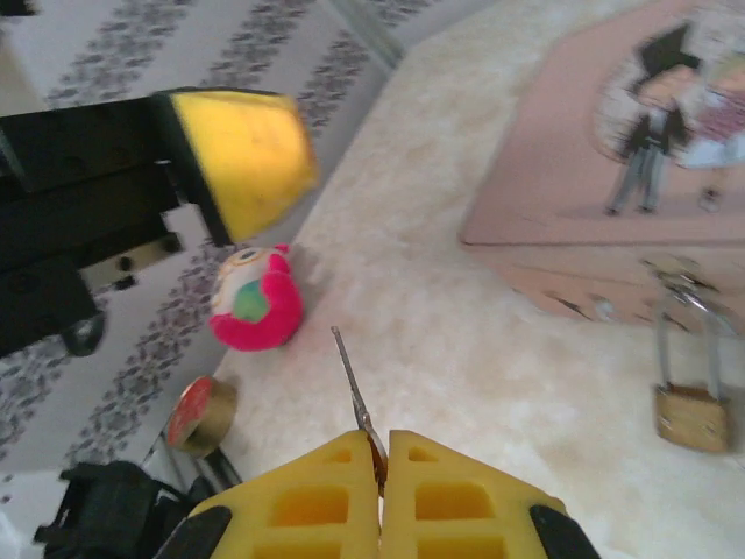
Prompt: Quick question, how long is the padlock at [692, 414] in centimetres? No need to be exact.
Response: 8

